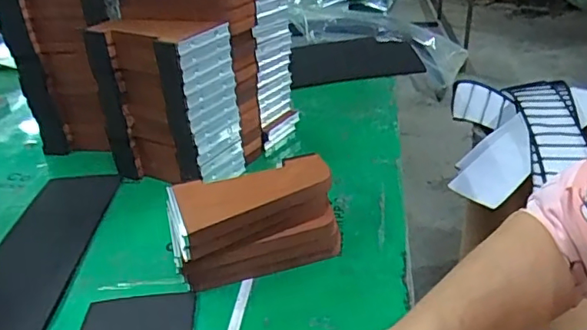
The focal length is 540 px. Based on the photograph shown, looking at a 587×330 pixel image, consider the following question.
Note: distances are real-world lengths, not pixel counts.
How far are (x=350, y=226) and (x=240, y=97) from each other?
0.215 m

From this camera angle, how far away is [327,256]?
54.1 centimetres

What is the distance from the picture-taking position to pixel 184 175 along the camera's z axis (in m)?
0.644

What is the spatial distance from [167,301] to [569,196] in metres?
0.348

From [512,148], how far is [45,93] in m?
0.839

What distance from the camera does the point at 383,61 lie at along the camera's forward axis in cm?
101.5

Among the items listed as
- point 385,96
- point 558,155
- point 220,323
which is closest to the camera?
point 220,323

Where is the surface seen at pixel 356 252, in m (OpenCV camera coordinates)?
(0.066, 0.091, 0.557)

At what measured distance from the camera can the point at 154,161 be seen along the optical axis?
0.690m

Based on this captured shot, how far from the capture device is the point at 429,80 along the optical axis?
1.250m

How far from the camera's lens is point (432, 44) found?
48.43 inches

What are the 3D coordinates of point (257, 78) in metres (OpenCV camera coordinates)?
(-0.046, -0.112, 0.698)

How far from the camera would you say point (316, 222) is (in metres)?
0.523

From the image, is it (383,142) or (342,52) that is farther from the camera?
(342,52)

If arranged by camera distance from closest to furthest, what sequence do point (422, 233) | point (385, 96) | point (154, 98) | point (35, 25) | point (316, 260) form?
point (316, 260) → point (154, 98) → point (35, 25) → point (385, 96) → point (422, 233)

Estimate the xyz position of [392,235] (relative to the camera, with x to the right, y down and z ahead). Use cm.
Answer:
(10.5, 7.5, 57.3)

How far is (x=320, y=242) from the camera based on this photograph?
528 mm

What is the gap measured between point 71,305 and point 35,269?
79 mm

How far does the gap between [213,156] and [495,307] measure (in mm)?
413

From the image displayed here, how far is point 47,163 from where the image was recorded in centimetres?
76.8

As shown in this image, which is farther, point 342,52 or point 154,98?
point 342,52

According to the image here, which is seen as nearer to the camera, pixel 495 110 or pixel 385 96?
pixel 385 96

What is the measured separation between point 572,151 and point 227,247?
0.801 m
